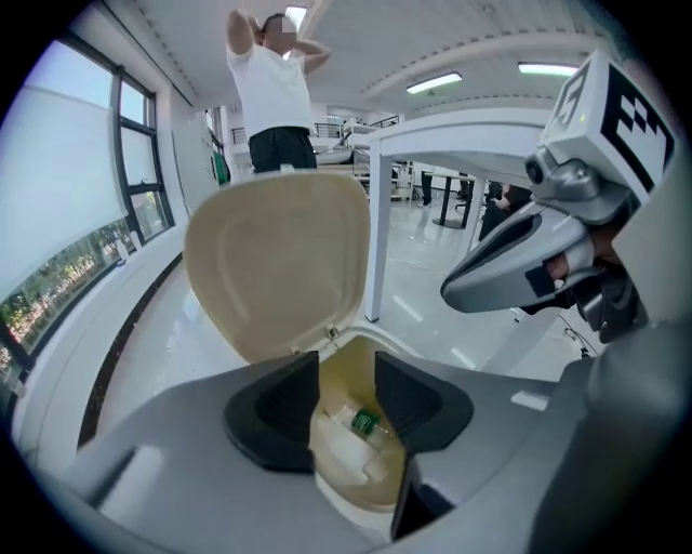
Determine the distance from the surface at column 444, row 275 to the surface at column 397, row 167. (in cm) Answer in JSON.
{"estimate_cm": 407.5}

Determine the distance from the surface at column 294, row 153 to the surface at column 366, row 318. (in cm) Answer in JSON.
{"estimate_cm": 88.3}

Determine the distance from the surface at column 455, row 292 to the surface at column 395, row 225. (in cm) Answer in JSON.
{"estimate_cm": 231.2}

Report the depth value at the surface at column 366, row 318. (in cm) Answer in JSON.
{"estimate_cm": 81.7}

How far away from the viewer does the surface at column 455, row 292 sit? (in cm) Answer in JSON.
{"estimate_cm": 9.9}

